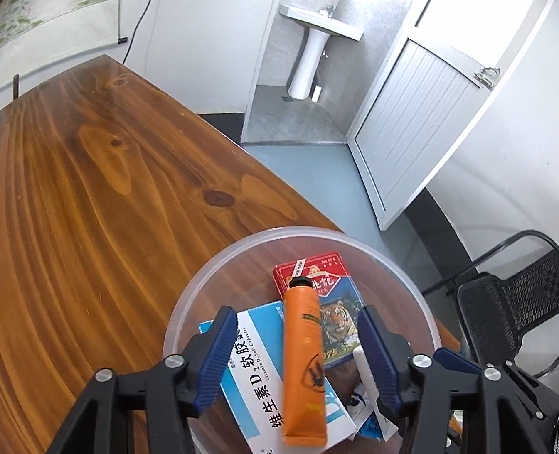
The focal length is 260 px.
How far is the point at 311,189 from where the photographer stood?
1.39 m

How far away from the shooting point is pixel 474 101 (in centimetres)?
67.1

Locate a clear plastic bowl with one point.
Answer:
(200, 283)

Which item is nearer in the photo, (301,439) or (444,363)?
(301,439)

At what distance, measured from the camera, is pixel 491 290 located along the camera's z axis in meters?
0.78

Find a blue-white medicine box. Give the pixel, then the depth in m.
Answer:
(258, 387), 0.127 m

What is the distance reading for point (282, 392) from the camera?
12.5cm

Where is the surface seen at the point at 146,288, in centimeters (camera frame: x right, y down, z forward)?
(-10.9, 4.8, 18.5)

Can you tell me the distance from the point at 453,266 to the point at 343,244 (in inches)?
50.91

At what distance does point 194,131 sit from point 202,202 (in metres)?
0.12

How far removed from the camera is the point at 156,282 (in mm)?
189

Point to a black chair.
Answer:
(519, 296)

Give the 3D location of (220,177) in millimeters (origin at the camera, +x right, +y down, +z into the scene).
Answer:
(-64, -53, 269)

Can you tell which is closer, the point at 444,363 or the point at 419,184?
the point at 444,363

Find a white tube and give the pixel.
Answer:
(366, 371)

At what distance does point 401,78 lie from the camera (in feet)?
3.66

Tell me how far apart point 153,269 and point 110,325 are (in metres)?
0.06

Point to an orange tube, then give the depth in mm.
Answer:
[304, 366], 124 mm

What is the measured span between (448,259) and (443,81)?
92.5cm

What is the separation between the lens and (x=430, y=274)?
47.89 inches

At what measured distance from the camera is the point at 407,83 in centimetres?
107.7

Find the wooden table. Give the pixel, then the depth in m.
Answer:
[91,184], 0.226 m

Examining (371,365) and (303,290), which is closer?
(371,365)
